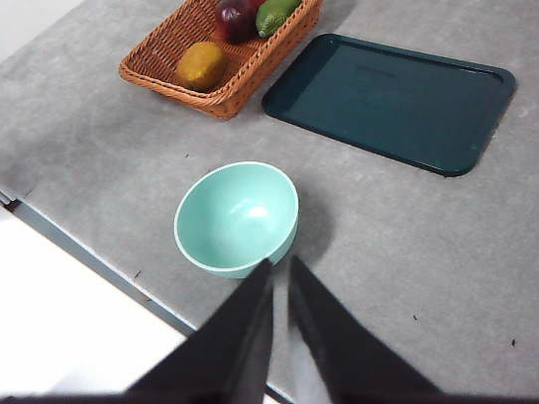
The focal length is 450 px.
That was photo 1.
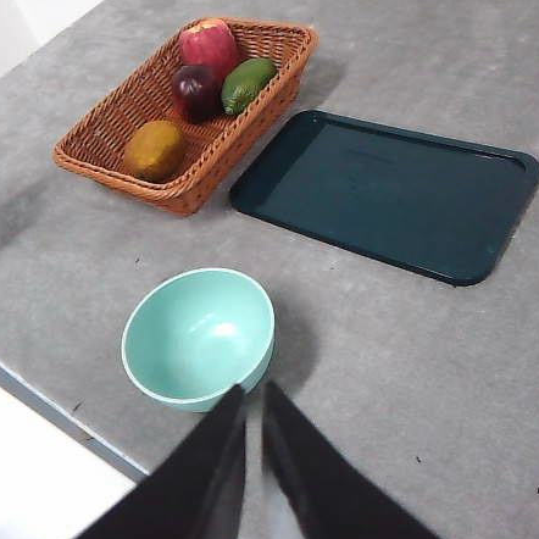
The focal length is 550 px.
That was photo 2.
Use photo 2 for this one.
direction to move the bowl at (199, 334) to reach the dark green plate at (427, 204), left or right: right
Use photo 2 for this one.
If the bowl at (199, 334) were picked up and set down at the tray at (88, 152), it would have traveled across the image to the left.
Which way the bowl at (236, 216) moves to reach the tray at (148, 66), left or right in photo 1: left.
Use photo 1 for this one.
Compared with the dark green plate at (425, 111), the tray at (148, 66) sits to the left in the photo.
